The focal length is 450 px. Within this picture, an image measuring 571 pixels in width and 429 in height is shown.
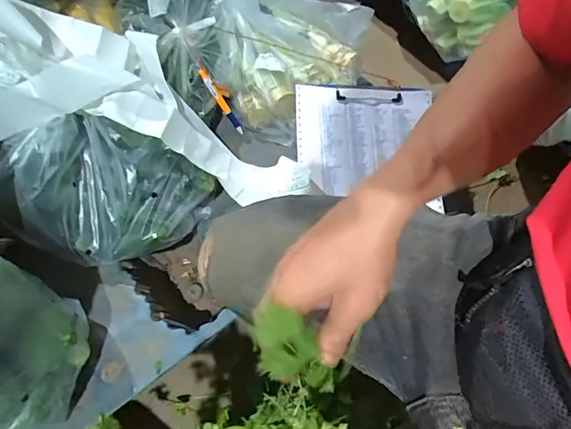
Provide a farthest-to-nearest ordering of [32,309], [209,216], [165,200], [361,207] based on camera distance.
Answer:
[209,216] > [165,200] > [32,309] > [361,207]

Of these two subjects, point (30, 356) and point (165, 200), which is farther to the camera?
point (165, 200)

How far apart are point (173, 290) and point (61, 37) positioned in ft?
1.502

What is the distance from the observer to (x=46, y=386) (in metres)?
0.548

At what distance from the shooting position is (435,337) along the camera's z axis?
411 millimetres

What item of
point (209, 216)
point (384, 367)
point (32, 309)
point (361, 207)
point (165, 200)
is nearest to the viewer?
point (361, 207)

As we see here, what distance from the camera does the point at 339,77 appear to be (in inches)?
31.86

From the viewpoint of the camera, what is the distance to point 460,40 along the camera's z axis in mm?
838

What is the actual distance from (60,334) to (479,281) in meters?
0.495

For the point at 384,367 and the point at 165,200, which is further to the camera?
the point at 165,200

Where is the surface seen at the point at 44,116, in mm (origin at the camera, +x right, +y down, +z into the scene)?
(-344, -140, 637)

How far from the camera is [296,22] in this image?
0.874 metres

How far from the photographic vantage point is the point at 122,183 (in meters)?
0.637

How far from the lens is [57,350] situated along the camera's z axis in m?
0.563

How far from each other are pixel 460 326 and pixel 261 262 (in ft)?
0.670

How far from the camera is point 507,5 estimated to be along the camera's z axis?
2.504 feet

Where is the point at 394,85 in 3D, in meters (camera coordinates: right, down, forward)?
(0.188, -0.223, 0.771)

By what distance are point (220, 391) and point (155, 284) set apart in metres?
0.225

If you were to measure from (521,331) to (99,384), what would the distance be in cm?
53.5

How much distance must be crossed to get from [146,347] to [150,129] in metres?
0.315

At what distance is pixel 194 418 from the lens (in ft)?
2.332

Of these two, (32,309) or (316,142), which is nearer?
(32,309)

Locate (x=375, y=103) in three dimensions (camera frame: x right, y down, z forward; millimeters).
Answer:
(154, -191, 768)
